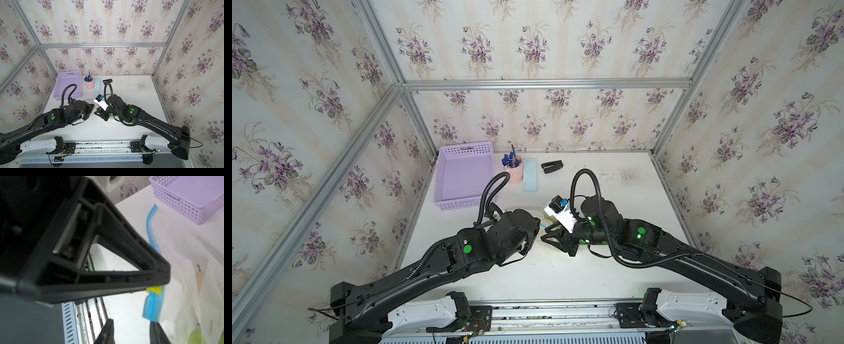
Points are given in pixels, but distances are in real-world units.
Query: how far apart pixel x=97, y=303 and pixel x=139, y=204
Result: Around 16.3 in.
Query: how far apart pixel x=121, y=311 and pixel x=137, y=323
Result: Around 2.1 in.
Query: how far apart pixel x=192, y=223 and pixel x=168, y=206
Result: Around 4.9 in.
